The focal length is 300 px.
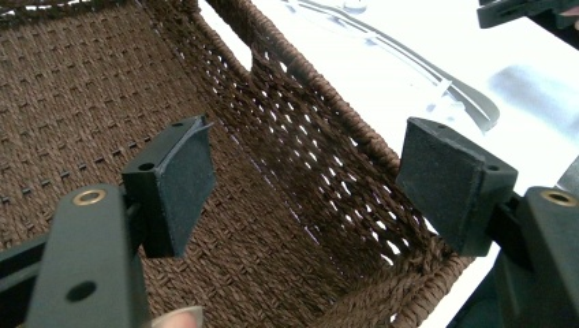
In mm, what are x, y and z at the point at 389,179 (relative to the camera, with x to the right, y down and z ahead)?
(46, 7, 133)

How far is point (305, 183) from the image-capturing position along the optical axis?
7.79 inches

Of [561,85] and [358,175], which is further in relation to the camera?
[561,85]

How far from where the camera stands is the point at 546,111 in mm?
367

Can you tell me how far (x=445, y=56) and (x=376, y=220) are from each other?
0.33 metres

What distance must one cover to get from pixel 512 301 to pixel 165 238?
8.6cm

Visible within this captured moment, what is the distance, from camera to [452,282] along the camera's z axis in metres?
0.10

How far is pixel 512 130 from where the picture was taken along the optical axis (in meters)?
0.34

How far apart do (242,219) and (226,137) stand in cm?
7.3

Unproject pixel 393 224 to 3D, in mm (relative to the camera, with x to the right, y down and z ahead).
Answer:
(51, 29, 141)

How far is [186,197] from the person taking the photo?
9.1 cm

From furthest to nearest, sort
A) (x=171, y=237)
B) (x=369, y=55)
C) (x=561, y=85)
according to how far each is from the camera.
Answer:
(x=561, y=85)
(x=369, y=55)
(x=171, y=237)

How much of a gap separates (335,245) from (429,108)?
0.696 ft

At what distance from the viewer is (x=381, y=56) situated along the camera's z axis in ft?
1.18

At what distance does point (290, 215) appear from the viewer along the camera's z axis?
0.745 feet

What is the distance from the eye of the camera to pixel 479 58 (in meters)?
0.40

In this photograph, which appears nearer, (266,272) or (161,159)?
(161,159)

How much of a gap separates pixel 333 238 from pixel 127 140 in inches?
6.88

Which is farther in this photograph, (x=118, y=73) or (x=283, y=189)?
(x=118, y=73)

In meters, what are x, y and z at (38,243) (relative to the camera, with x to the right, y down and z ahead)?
(-0.058, 0.019, 0.068)

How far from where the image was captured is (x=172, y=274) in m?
0.19

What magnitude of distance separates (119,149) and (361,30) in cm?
31.3

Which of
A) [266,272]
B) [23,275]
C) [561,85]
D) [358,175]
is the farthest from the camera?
[561,85]
